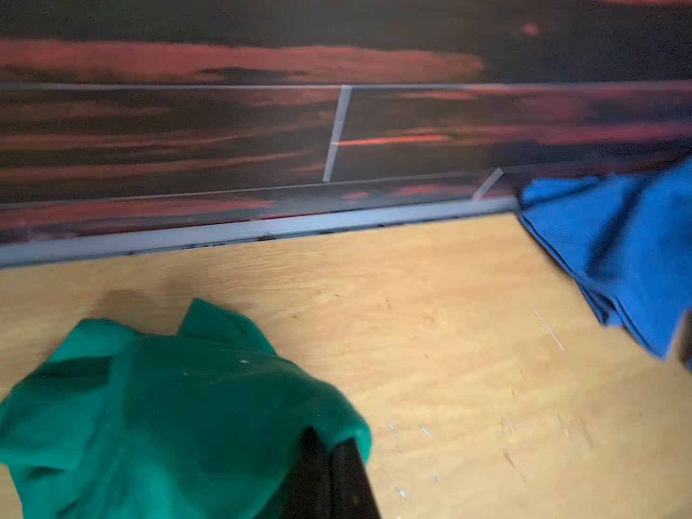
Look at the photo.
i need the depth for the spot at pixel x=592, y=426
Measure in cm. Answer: Around 34.4 centimetres.
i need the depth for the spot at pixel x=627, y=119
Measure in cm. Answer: Around 37.3 centimetres.
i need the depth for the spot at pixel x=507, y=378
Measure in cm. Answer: Around 34.4 centimetres.
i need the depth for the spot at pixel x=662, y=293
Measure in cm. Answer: Around 41.7 centimetres.
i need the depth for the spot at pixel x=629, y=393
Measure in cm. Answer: Around 37.2 centimetres.
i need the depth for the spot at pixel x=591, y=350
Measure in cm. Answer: Around 38.5 centimetres.
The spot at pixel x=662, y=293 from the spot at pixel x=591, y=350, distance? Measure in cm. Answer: Approximately 12.3 centimetres.
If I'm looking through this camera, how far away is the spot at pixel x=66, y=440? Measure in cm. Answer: It's about 20.3 centimetres away.
